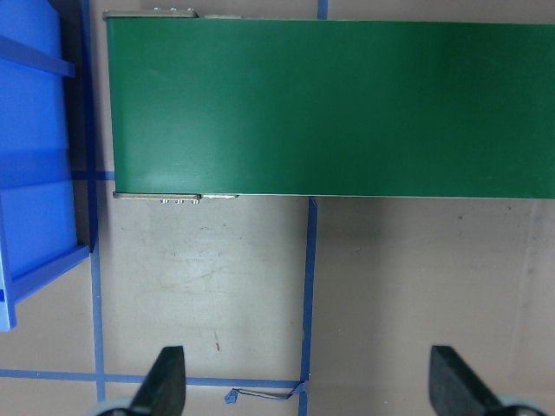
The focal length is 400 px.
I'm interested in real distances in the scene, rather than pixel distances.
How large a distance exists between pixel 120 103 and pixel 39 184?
108mm

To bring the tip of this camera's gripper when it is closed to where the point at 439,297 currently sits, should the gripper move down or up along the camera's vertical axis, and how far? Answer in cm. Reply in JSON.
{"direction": "down", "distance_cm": 4.2}

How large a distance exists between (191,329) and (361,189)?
0.256 meters

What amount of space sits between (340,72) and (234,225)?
195 millimetres

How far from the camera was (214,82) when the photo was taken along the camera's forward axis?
35.2 cm

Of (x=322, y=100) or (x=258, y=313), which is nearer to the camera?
(x=322, y=100)

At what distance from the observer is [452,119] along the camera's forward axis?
35.7 cm

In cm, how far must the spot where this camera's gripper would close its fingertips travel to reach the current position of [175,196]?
24.4

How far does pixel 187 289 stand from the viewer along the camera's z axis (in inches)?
17.95

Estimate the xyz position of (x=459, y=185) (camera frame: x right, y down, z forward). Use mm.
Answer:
(163, -22, 365)

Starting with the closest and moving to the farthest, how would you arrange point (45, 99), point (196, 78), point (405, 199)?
point (196, 78)
point (45, 99)
point (405, 199)

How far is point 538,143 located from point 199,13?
0.346 meters

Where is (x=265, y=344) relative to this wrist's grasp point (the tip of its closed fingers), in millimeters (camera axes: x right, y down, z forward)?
(-29, 99, 306)

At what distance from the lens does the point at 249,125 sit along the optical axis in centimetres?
35.8

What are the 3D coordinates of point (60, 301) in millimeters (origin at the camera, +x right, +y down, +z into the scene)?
(-251, 105, 459)

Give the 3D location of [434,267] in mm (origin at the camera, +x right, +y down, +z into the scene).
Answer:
(173, 64, 449)

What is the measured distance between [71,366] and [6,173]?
261 millimetres

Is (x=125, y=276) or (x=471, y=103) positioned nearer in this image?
(x=471, y=103)

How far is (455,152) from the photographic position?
0.361 metres

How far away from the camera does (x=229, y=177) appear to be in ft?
1.198

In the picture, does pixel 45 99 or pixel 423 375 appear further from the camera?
pixel 423 375

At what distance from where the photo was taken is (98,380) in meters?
0.474

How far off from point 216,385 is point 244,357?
0.049 meters

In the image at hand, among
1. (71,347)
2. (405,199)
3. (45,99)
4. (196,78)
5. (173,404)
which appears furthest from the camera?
(71,347)

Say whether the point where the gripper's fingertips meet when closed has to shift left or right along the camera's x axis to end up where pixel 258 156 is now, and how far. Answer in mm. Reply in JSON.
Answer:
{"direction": "left", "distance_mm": 31}

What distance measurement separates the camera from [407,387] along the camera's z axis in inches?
18.66

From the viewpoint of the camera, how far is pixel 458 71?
35.0cm
